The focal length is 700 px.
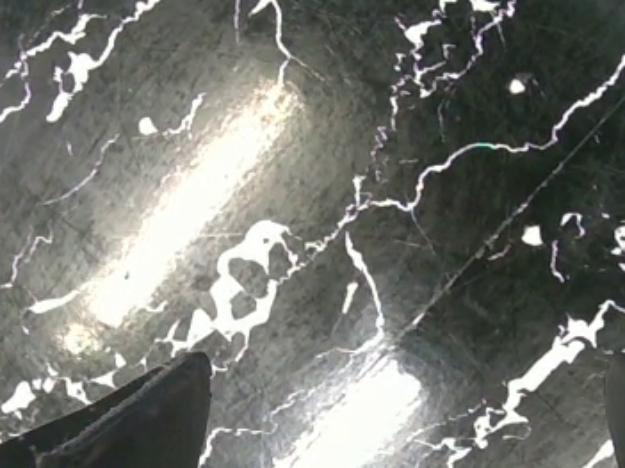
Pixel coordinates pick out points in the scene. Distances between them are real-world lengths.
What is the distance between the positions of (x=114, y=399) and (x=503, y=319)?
14.4 cm

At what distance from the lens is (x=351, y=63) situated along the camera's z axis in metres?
0.235

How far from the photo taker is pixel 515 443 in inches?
8.95

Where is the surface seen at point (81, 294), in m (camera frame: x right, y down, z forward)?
(-0.082, 0.022, 0.261)

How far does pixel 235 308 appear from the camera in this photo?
9.76 inches

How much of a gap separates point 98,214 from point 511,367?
0.503 feet

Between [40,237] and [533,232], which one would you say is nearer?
[533,232]

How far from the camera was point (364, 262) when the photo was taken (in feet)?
0.777

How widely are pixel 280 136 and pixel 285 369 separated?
0.080 meters

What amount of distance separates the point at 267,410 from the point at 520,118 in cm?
13.2

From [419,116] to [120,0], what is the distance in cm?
11.0

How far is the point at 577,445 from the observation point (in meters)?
0.222

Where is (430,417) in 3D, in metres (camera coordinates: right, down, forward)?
(0.040, 0.063, 0.234)

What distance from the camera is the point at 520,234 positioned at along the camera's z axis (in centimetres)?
22.4

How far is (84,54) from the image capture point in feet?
0.841

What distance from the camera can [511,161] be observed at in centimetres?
22.4

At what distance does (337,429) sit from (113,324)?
8.8 centimetres

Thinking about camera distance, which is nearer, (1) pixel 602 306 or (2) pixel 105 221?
(1) pixel 602 306

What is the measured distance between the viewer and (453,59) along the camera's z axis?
22.7cm

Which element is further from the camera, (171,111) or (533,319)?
(171,111)

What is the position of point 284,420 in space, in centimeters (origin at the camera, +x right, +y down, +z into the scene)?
(-1.0, 6.6, 24.6)
